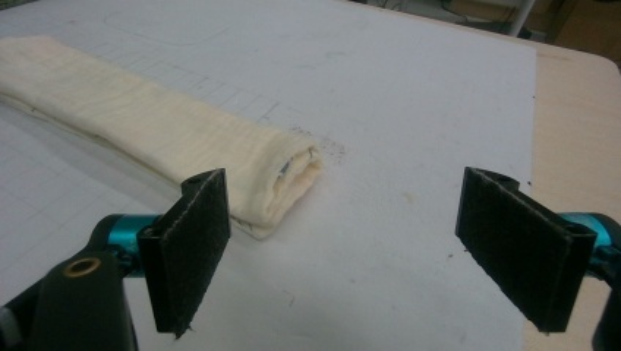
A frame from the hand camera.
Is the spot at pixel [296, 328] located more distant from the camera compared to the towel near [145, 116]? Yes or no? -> No
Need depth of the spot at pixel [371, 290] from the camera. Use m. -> Approx. 0.160 meters
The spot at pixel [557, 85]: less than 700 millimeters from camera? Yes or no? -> Yes
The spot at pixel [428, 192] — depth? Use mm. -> Approx. 207 millimeters
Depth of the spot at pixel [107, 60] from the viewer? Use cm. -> Approx. 30.8 centimeters
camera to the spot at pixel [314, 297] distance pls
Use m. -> Approx. 0.156 meters
